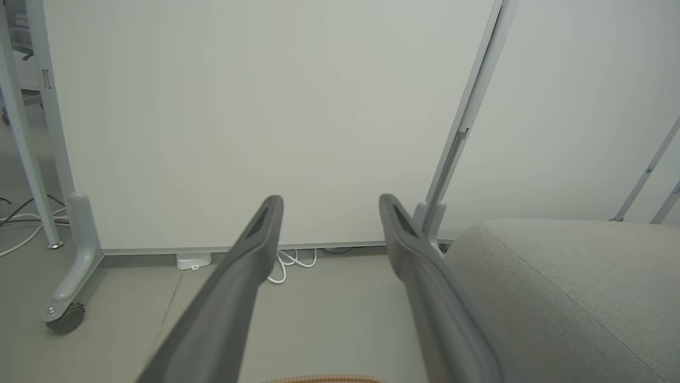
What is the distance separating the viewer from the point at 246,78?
578 mm

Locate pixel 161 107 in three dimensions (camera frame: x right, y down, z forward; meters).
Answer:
(-0.390, -0.166, 0.554)

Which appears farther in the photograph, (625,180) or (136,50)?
(625,180)

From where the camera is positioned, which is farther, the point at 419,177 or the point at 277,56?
the point at 419,177

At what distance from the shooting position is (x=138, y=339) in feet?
1.786

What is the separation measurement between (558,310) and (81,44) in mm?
983

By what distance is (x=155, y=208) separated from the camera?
64.7cm

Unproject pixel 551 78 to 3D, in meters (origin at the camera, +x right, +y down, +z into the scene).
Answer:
(0.661, -0.327, 0.784)

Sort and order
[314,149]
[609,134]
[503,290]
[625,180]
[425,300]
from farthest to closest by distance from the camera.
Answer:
[625,180] → [609,134] → [314,149] → [503,290] → [425,300]

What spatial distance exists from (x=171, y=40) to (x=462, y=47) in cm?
69.9

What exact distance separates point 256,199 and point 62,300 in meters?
0.466

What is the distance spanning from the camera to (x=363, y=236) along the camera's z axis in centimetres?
88.1

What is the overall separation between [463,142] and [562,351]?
58.7 centimetres

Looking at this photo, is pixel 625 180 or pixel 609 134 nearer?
pixel 609 134

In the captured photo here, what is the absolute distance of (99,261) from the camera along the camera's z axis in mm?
638

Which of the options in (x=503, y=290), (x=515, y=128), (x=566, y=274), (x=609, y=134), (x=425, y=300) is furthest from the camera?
(x=609, y=134)

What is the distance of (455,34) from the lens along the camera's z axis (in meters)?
0.664

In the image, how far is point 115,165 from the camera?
57.8cm

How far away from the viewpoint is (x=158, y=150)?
0.590m

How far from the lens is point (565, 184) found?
3.337 ft

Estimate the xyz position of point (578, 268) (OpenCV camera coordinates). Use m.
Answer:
(0.427, 0.154, 0.445)

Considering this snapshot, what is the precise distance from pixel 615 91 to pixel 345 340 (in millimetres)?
1218

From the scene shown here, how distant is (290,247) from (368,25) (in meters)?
0.647
